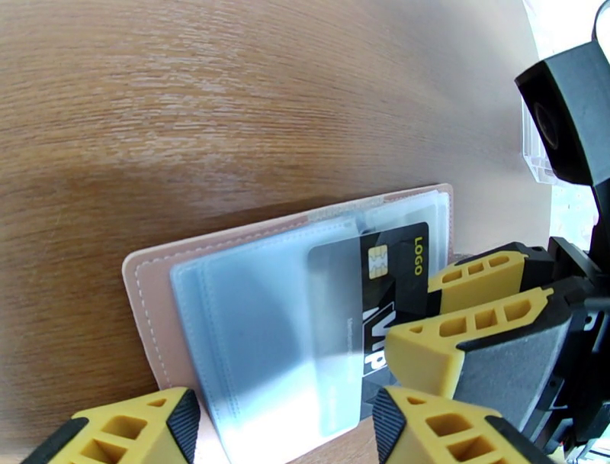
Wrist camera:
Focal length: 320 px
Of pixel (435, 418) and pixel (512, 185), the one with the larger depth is pixel (512, 185).
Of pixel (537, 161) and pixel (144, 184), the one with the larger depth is pixel (537, 161).
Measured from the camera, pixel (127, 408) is 70mm away.
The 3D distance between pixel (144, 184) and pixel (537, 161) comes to 354mm.
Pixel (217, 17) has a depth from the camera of 78mm.
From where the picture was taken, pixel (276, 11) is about 88mm away.
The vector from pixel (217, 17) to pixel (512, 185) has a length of 272mm.
